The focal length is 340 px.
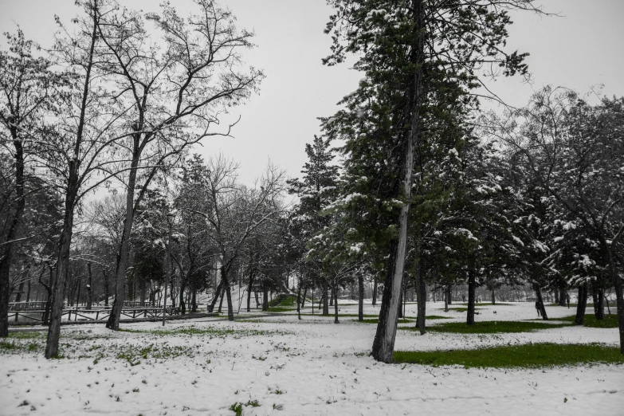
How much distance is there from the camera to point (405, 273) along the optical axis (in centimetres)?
2117

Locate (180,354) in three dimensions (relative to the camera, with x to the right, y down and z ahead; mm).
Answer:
(-3848, 4280, 9852)

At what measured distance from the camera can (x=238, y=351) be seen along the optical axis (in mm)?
10859

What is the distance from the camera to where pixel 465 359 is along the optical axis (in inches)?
415

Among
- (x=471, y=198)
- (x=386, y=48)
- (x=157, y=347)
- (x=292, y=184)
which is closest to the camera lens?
(x=386, y=48)

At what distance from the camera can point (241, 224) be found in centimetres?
2975

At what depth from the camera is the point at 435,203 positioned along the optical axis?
33.8 feet

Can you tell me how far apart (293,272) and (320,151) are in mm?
15885

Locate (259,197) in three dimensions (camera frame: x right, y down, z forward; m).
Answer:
(-4.70, -0.96, 30.06)

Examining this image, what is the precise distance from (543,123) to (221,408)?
14.0 m

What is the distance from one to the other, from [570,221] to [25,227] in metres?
31.3

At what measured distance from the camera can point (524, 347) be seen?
13453mm

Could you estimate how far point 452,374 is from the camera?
27.6 feet

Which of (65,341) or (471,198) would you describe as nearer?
(65,341)

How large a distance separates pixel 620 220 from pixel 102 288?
74580mm

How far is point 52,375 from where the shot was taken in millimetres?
6637

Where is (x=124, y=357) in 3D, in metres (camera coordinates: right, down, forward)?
(-4.95, 3.95, 8.90)

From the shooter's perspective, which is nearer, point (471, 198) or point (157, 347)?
point (157, 347)

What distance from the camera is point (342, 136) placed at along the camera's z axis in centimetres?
1075

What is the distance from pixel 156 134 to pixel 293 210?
1913cm

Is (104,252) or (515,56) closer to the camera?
(515,56)

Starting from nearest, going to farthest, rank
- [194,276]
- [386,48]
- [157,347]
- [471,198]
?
[386,48] < [157,347] < [471,198] < [194,276]

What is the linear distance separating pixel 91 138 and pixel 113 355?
20.5ft
